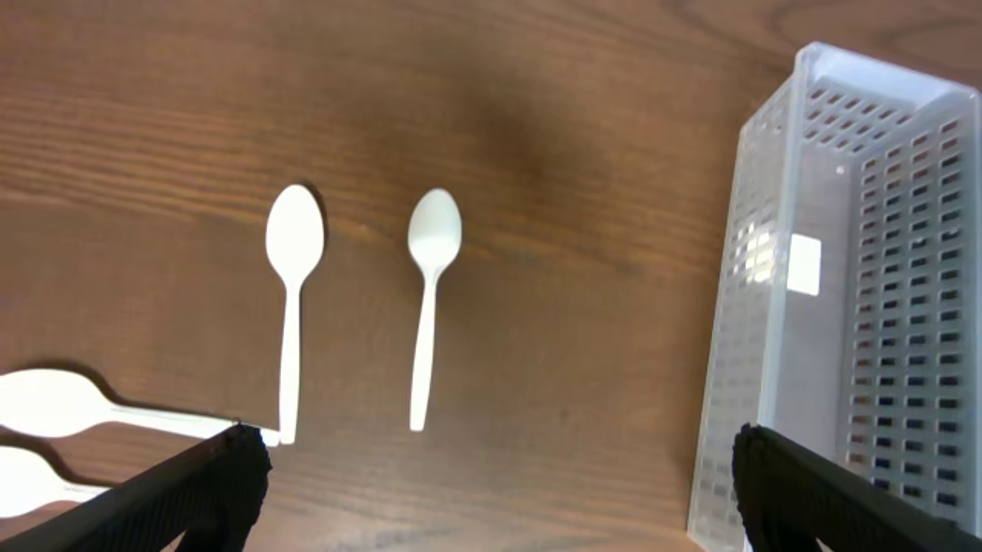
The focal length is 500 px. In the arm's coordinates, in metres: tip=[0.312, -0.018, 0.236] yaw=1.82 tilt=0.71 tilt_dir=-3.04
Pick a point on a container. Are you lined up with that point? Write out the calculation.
Container: at (844, 354)
Where the gripper would land if lowered straight down: (445, 417)
Error right in the picture ≈ 0.293 m
Error up in the picture ≈ 0.046 m
Picture right, in the arm's axes = (cos(yaw), sin(yaw)) = (cos(1.82), sin(1.82)) = (-0.247, 0.969)
Picture up, in the arm's axes = (-sin(yaw), cos(yaw)) = (-0.969, -0.247)
Move = error right · picture right + error up · picture up = 0.293 · (-0.247, 0.969) + 0.046 · (-0.969, -0.247) = (-0.117, 0.273) m
Goal = tip + move = (0.312, -0.018) + (-0.117, 0.273) = (0.195, 0.255) m
Length of the move = √((-0.117)² + 0.273²) = 0.297 m
Lined up (within 0.02 m)? 0.297 ≥ 0.02, so no
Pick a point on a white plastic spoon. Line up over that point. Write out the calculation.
White plastic spoon: at (52, 400)
Where the gripper would land if lowered straight down: (445, 417)
Error right in the picture ≈ -0.241 m
Error up in the picture ≈ 0.008 m
Picture right, in the arm's axes = (cos(yaw), sin(yaw)) = (cos(1.82), sin(1.82)) = (-0.247, 0.969)
Picture up, in the arm's axes = (-sin(yaw), cos(yaw)) = (-0.969, -0.247)
Move = error right · picture right + error up · picture up = -0.241 · (-0.247, 0.969) + 0.008 · (-0.969, -0.247) = (0.052, -0.236) m
Goal = tip + move = (0.312, -0.018) + (0.052, -0.236) = (0.364, -0.254) m
Length of the move = √(0.052² + (-0.236)²) = 0.242 m
Lined up already (within 0.02 m)? 0.242 ≥ 0.02, so no
